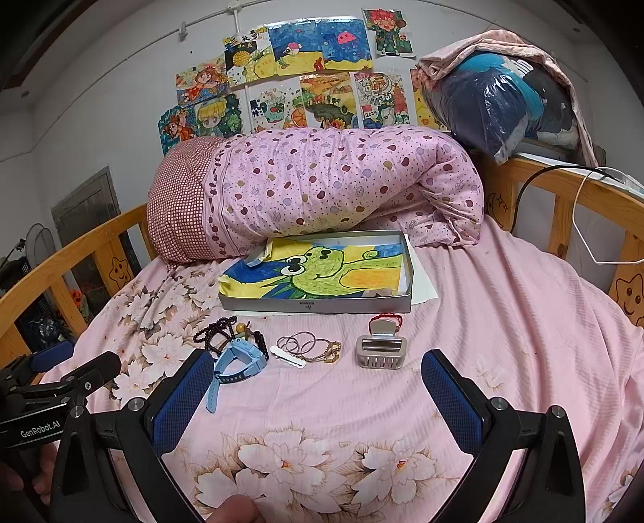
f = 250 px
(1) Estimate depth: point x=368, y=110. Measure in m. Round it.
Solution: Approximately 1.03 metres
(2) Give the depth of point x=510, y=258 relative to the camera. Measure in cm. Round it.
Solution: Approximately 36 centimetres
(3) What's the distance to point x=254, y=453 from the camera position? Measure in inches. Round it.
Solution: Approximately 8 inches
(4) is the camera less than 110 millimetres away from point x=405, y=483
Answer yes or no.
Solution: No
